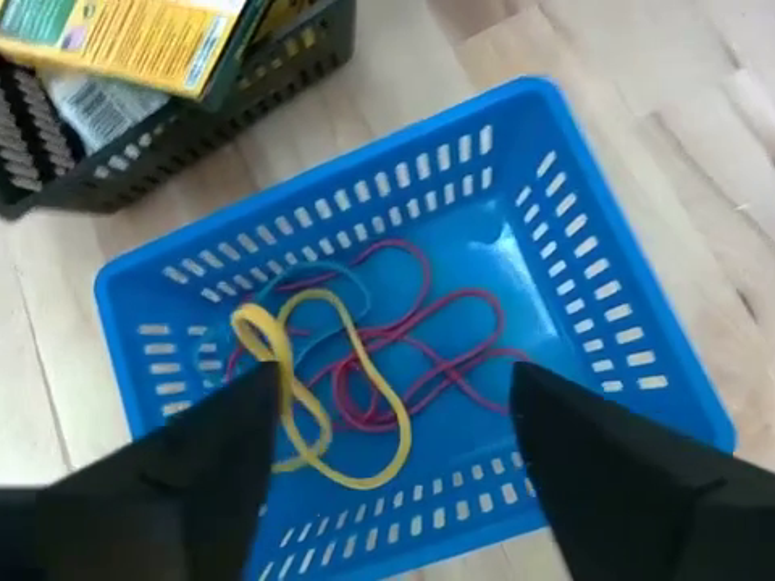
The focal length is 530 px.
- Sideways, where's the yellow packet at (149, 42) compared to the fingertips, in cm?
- left: 7.4 cm
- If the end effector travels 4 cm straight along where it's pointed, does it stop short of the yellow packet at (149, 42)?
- yes
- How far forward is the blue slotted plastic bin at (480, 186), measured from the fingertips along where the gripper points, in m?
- approx. 0.096 m
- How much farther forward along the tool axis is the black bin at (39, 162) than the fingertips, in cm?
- approx. 12.1 cm
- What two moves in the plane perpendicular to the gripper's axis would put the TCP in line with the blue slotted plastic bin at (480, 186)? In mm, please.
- right: 38 mm; up: 25 mm
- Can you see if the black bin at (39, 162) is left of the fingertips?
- yes
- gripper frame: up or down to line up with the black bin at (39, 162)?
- up
